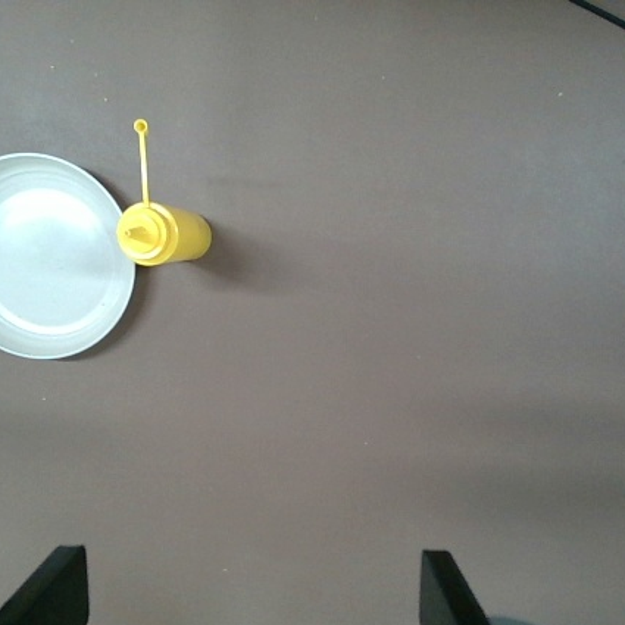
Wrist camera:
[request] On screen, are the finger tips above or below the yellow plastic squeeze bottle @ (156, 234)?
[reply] Below
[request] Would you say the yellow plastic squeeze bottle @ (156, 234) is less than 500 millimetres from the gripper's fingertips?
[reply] Yes
